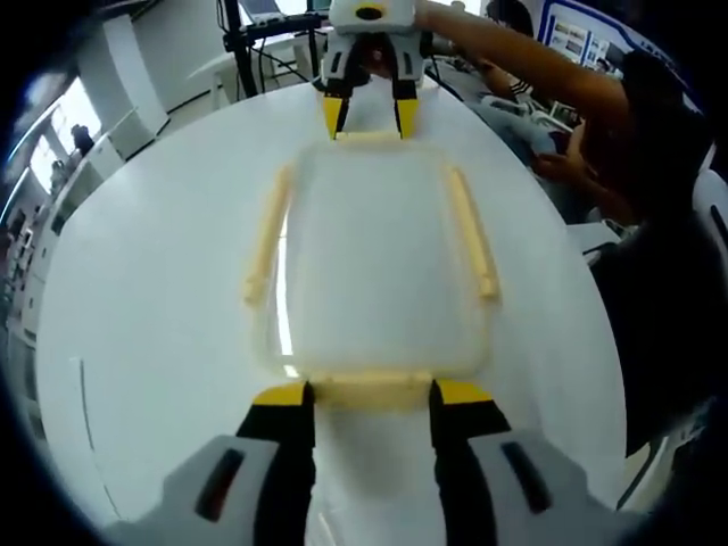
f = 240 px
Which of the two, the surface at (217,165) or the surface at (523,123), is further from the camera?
surface at (523,123)
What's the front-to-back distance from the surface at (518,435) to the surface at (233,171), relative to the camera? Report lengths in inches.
6.1
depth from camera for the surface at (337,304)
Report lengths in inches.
5.6
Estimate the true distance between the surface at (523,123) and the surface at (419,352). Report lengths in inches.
35.5
